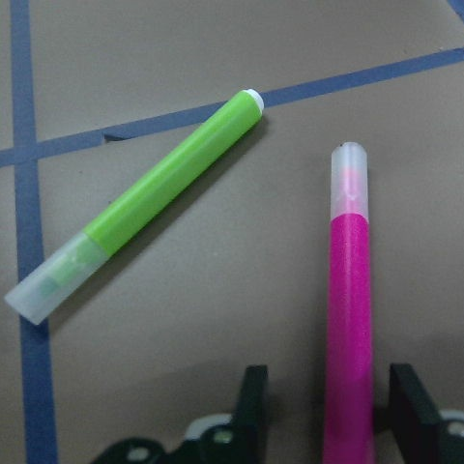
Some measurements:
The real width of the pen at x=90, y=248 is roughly 1.5 cm.
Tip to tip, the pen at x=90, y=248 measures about 13.1 cm.
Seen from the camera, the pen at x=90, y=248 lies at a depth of 17.1 cm.
